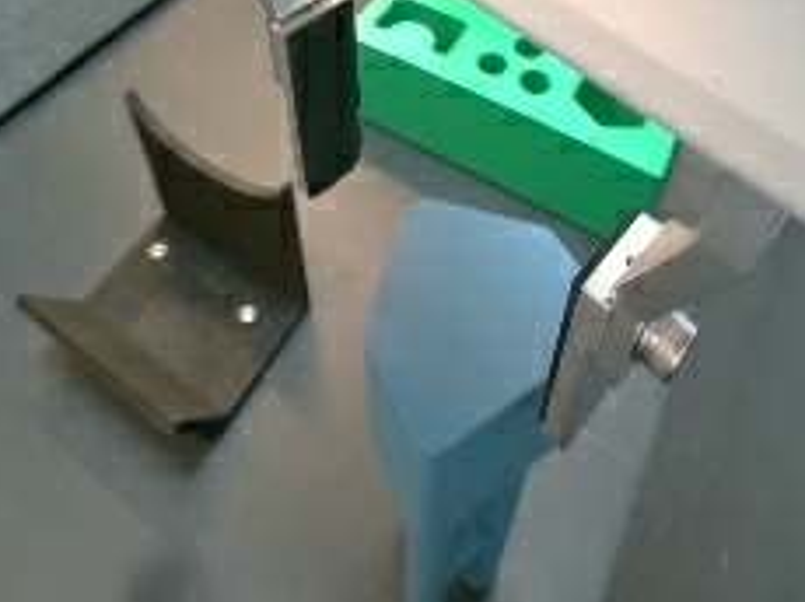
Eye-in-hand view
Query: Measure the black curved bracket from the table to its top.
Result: about 61 millimeters
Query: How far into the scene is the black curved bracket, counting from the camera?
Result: about 326 millimeters
